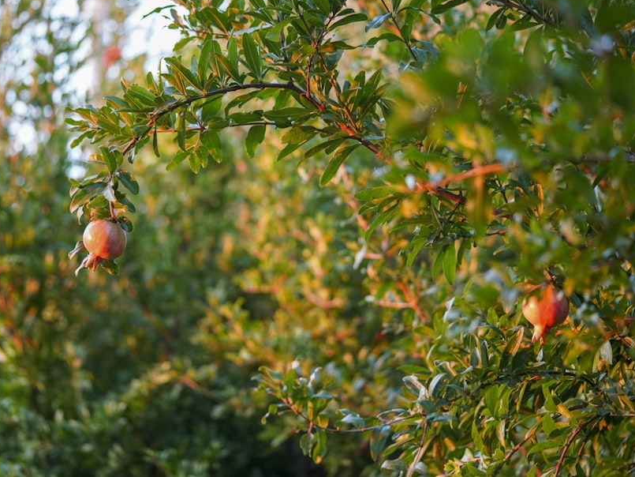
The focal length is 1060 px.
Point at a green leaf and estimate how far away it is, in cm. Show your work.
Location: (252, 56)
Opposite edges: (246, 33), (259, 80)
Size in the image = sqrt((259 - 246)^2 + (80 - 33)^2) = 49 px
Physical size: about 7.9 cm
Depth = focal length * physical size / size in the image = 1060 * 7.9 / 49 = 170.9 cm
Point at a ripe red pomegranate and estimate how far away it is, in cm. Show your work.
Location: (545, 310)
Opposite edges: (534, 341), (554, 287)
Size in the image = sqrt((554 - 534)^2 + (341 - 287)^2) = 58 px
Physical size: about 8.5 cm
Depth = focal length * physical size / size in the image = 1060 * 8.5 / 58 = 155.3 cm
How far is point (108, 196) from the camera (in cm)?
170.0
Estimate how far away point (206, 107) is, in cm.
178.9
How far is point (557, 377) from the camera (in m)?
1.764
